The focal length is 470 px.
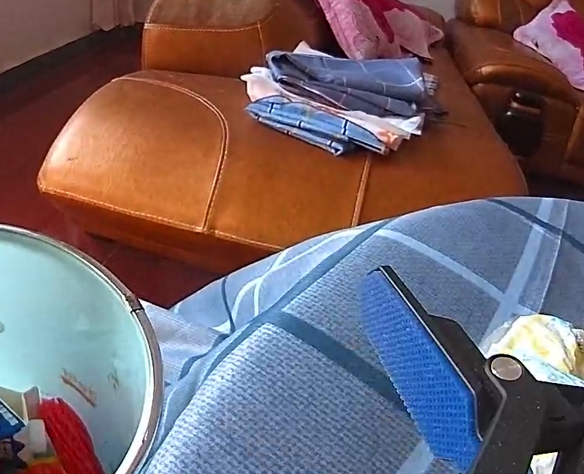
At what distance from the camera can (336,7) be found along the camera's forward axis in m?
1.28

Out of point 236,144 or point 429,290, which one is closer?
point 429,290

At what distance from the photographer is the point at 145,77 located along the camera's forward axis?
3.366 feet

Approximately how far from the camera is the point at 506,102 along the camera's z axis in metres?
1.59

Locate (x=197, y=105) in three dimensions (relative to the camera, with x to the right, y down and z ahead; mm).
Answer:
(-192, -272, 923)

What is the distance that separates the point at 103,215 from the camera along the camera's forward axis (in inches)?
32.31

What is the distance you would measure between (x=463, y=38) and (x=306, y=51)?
1107 mm

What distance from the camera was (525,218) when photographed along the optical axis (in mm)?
334

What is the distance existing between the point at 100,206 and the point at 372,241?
65.6cm

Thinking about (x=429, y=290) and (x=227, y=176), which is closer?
(x=429, y=290)

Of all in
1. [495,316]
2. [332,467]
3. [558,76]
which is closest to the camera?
[332,467]

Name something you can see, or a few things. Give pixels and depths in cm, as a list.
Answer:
- worktop [287, 442]: 17.4 cm

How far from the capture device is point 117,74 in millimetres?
2093

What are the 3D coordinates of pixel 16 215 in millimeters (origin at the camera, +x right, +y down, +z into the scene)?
(-775, -39, 1162)

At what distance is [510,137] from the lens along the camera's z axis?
1.64 metres

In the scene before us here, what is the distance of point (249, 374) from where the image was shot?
0.649ft

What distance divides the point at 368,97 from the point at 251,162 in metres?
0.29

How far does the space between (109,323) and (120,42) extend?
8.684ft
